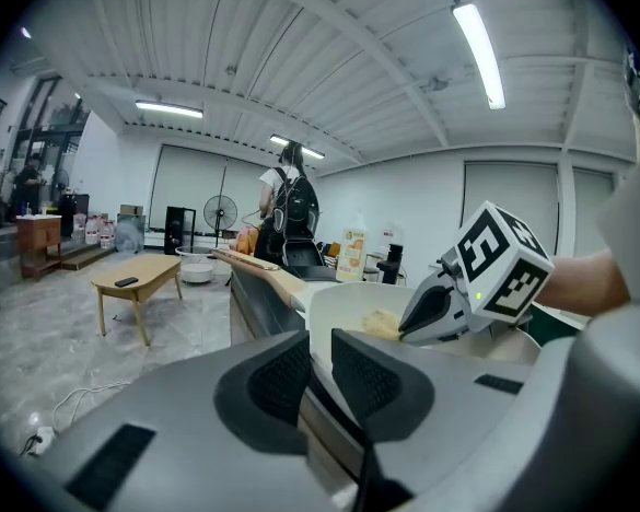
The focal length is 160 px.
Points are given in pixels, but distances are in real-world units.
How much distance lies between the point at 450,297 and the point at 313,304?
6.54 inches

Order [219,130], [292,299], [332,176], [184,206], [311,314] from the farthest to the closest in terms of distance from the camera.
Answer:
[332,176], [184,206], [219,130], [292,299], [311,314]

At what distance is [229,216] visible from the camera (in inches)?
148.30

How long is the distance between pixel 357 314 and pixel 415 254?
3.030 meters

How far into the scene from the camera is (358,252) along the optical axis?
60.6 cm

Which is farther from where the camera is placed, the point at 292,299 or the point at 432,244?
the point at 432,244

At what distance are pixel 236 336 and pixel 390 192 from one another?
3563 mm

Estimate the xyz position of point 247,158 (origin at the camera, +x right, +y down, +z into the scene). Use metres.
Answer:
(-1.929, -2.618, 3.799)

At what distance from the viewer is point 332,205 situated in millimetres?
4374

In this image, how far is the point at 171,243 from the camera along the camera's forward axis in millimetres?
2967

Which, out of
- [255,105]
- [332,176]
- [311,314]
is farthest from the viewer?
[332,176]

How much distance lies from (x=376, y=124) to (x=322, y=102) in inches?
38.94

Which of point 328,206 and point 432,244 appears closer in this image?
point 432,244

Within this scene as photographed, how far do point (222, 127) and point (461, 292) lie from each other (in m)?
4.476

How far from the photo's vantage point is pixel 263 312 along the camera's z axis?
0.327 m

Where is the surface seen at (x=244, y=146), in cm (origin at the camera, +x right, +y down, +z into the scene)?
(-199.4, -290.8, 363.5)

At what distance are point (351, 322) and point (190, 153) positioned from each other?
5085 mm

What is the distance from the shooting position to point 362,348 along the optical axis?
0.275 feet

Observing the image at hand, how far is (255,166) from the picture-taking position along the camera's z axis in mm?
4079

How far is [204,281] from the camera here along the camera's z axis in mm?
2033

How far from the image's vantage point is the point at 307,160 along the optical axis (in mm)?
4298

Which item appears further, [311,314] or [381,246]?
[381,246]

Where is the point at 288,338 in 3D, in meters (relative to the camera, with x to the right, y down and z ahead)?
(-0.019, 0.051, 0.095)
